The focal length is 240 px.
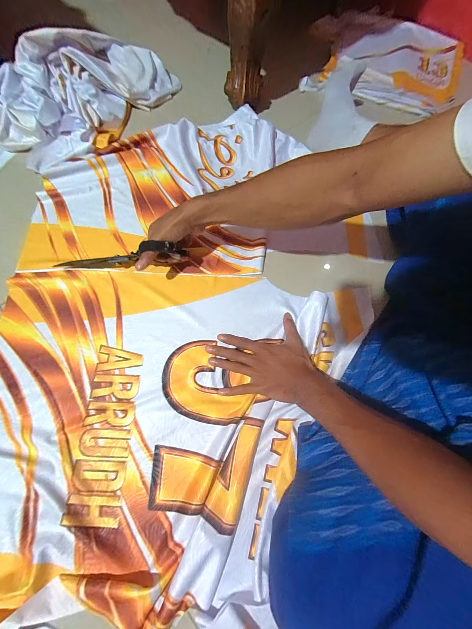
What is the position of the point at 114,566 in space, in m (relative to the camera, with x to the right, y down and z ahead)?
(-0.167, 0.347, 0.311)

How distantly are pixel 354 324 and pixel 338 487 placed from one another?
26.8 centimetres

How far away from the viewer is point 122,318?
0.437 m

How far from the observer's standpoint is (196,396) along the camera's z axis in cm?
39.6

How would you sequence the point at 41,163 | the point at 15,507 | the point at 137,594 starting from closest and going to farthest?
the point at 137,594, the point at 15,507, the point at 41,163

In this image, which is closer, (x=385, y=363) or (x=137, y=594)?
(x=137, y=594)

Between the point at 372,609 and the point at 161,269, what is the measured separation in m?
0.522

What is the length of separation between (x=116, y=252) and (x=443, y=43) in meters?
1.151

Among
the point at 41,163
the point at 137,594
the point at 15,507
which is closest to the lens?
the point at 137,594

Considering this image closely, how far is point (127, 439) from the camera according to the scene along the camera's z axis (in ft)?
1.205

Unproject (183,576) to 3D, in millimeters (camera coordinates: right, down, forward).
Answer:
(-68, 334, 293)

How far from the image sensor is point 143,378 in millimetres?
401

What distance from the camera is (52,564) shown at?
30.7 cm

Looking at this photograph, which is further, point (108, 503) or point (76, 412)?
point (76, 412)

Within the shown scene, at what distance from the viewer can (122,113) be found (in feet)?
1.933

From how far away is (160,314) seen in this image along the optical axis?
0.445 meters

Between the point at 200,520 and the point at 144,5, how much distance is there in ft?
4.508

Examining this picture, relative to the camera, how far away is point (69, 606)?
0.289 m

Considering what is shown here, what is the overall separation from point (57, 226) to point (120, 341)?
293 mm

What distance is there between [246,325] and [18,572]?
1.565 feet

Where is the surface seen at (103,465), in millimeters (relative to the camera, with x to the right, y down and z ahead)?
(-204, 234, 353)

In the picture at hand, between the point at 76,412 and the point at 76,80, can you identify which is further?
the point at 76,80

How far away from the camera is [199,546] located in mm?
305
